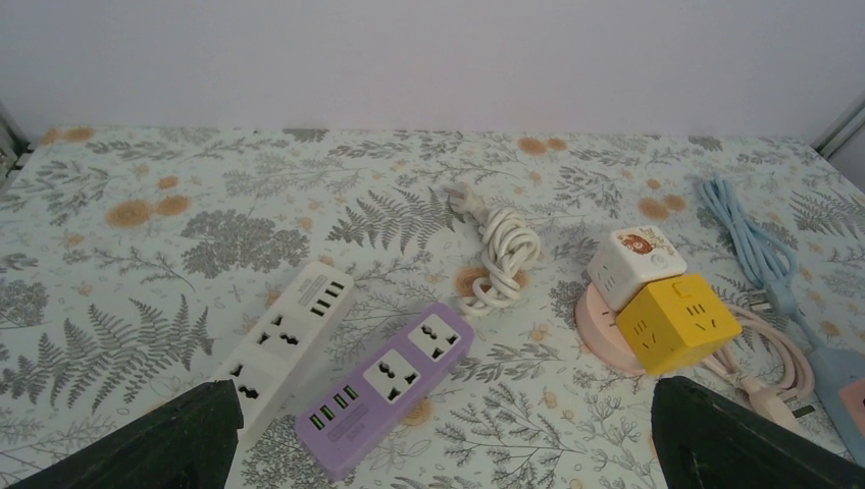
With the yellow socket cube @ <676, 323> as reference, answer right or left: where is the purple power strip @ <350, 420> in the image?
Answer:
left
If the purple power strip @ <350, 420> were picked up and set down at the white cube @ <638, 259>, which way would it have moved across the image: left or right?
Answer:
right
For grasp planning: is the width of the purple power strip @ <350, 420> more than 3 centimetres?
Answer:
yes
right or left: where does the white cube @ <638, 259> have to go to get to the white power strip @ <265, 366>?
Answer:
left
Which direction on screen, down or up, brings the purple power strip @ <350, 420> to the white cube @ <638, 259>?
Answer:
up
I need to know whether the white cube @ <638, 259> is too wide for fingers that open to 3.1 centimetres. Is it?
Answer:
yes
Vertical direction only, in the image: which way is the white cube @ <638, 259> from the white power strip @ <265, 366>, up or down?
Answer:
up
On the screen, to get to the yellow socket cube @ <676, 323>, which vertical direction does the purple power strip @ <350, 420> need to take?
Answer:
up
